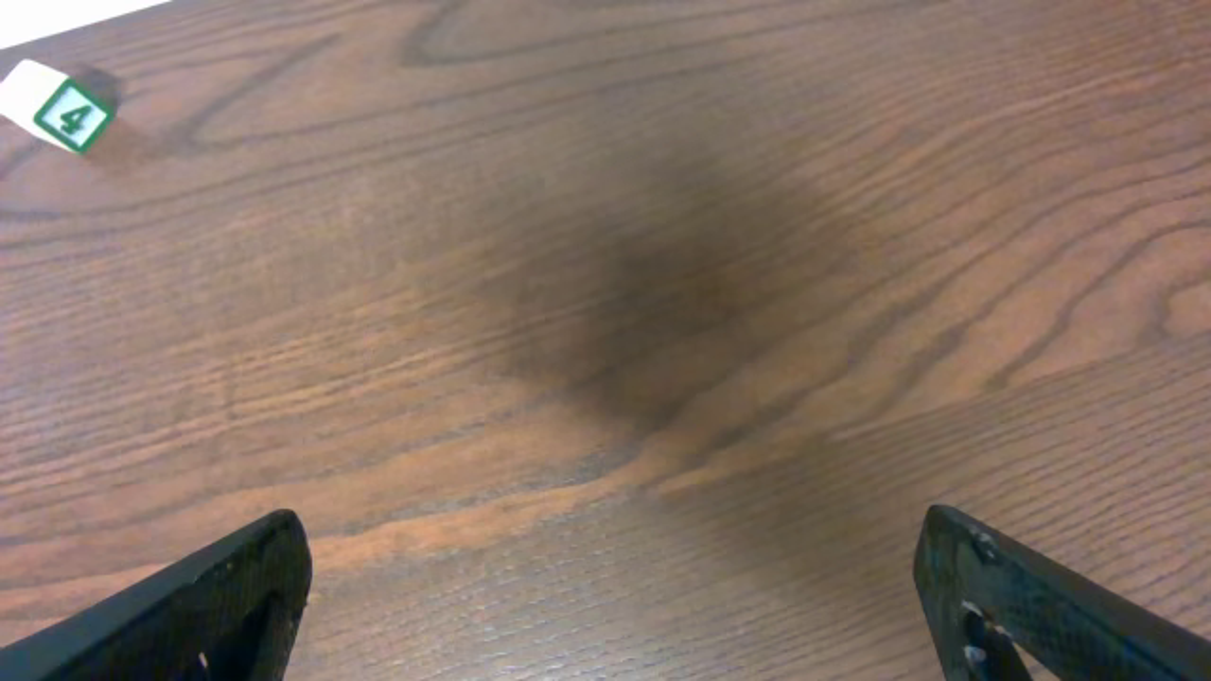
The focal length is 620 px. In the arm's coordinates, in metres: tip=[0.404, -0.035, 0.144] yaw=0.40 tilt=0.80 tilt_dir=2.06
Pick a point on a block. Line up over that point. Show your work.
Block: pixel (48, 104)
Spot straight below the gripper: (635, 569)
Gap right in the image ≈ -0.290 m
Gap up in the image ≈ 0.214 m
Image right, in the arm's axes = (cos(yaw), sin(yaw)) = (cos(0.40), sin(0.40)) = (0.921, 0.389)
Image up, in the arm's axes = (-sin(yaw), cos(yaw)) = (-0.389, 0.921)
Move = gap right × image right + gap up × image up = -0.290 × (0.921, 0.389) + 0.214 × (-0.389, 0.921) = (-0.350, 0.084) m
New position = tip + move = (0.404, -0.035) + (-0.350, 0.084) = (0.054, 0.049) m
Length of the move = √((-0.350)² + 0.084²) = 0.360 m
Lined up before the move (within 0.02 m)? 0.360 ≥ 0.02, so no
